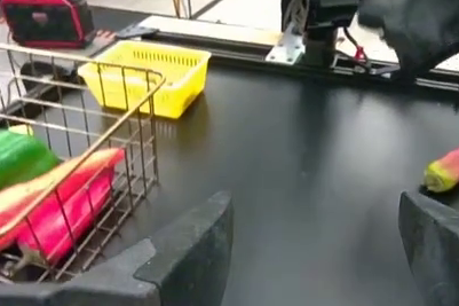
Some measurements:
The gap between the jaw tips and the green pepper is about 35.5 cm.
